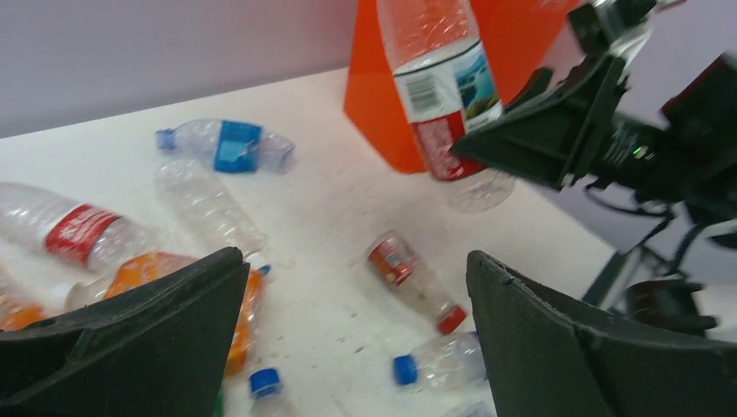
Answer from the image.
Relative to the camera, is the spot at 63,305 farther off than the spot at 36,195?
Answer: No
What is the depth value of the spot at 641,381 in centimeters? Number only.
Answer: 5.3
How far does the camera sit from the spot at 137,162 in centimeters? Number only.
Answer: 55.3
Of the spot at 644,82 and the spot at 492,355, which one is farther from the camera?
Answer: spot at 644,82
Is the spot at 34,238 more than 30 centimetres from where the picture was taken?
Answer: Yes
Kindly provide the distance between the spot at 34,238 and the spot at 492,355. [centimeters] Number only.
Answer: 48.7
